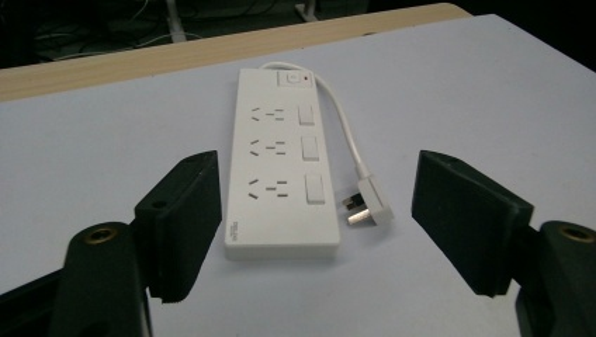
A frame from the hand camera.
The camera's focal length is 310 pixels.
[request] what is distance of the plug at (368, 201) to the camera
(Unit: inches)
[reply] 9.4 in
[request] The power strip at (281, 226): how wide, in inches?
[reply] 3.2 in
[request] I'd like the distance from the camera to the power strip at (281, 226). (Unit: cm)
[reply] 22.7 cm
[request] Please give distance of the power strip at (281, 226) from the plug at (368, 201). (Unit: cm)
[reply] 7.1 cm
